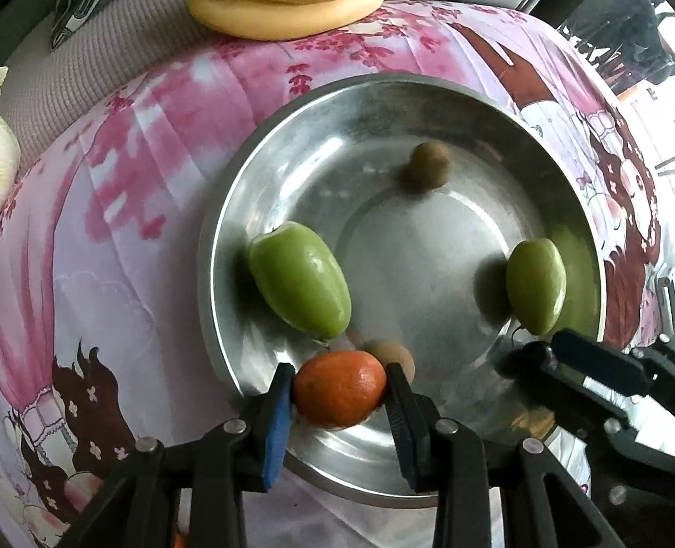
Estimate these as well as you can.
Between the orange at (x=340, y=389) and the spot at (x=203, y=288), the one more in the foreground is the orange at (x=340, y=389).
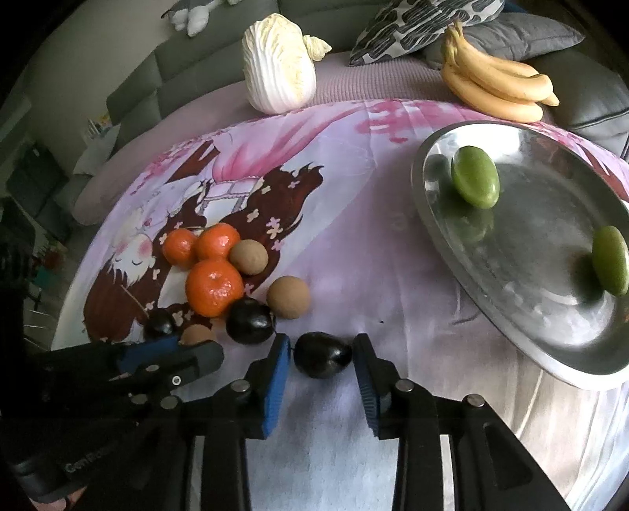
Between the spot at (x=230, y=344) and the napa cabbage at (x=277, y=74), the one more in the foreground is the spot at (x=230, y=344).
